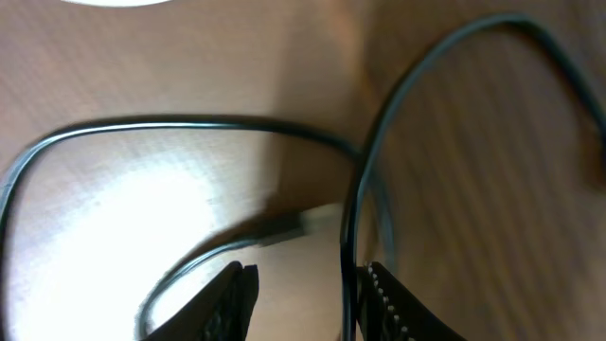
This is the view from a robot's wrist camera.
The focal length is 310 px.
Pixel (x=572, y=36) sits 124 mm from the camera.
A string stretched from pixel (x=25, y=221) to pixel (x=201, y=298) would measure 93 mm.
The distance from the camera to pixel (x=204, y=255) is 124 mm.
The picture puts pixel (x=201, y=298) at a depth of 69 mm.
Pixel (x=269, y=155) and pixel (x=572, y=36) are 132 mm apart.
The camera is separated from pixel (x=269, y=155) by 119 mm.
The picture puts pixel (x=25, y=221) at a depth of 113 mm.
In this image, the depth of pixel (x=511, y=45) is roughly 122 mm.
